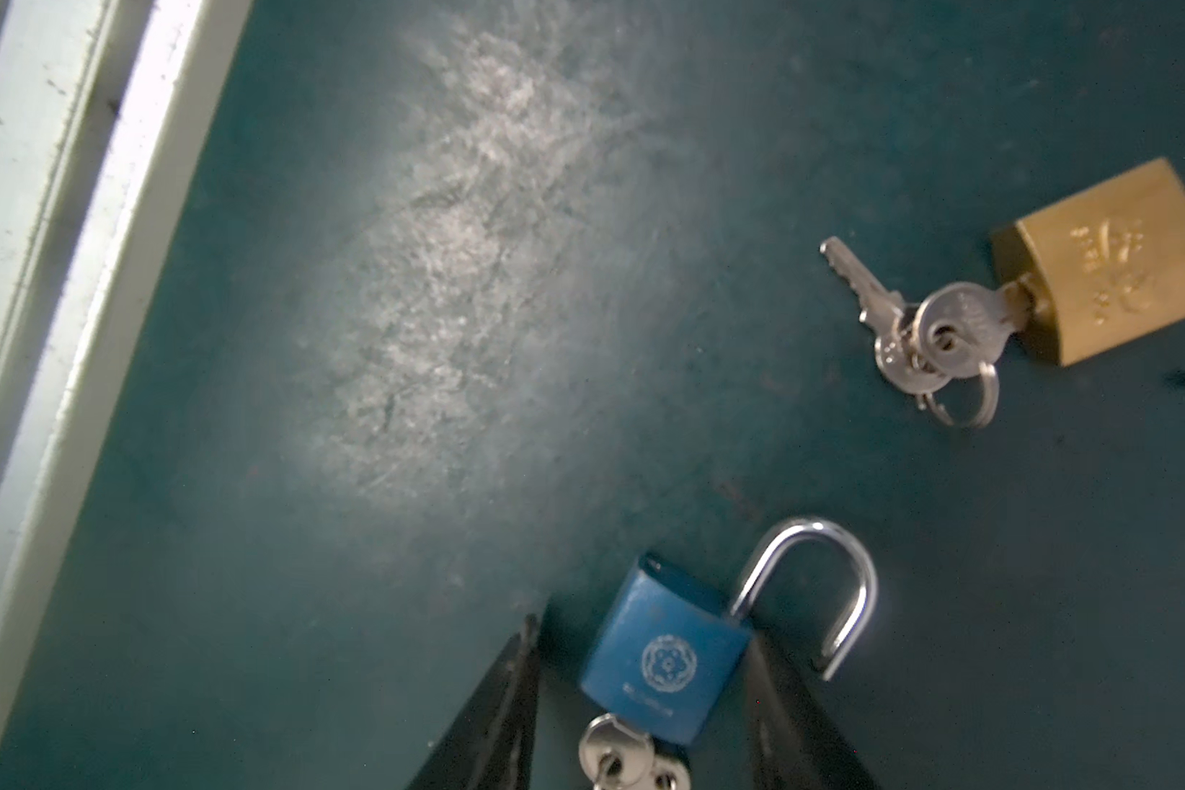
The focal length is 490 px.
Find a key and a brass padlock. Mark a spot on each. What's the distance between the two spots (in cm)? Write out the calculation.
Key: at (910, 373), depth ≈ 9.0 cm
Brass padlock: at (1107, 259), depth ≈ 7.9 cm
Difference across the image ≈ 3.1 cm
Depth difference = 9.0 - 7.9 = 1.1 cm
Straight-line distance = √(difference across the image² + depth difference²) = √(3.1² + 1.1²) = 3.3 cm
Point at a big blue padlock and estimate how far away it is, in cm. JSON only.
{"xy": [669, 644], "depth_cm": 8.8}
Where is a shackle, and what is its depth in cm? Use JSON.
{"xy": [795, 530], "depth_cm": 9.5}
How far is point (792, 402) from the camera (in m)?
0.09
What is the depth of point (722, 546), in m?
0.10
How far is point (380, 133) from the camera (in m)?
0.10
